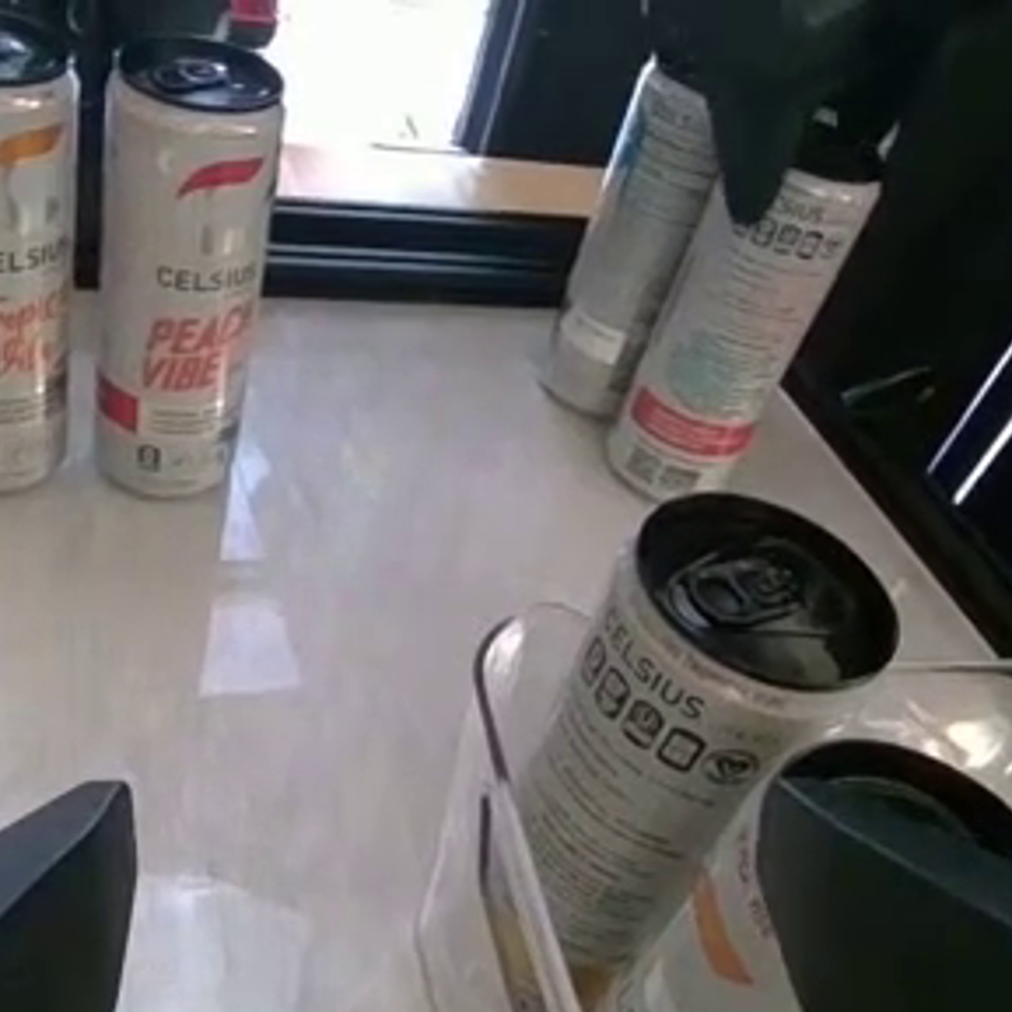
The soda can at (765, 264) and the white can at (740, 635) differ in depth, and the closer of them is the white can.
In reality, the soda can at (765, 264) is 5.5cm wide.
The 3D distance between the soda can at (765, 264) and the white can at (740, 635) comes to 26.6cm.
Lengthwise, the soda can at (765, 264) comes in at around 15.9cm.
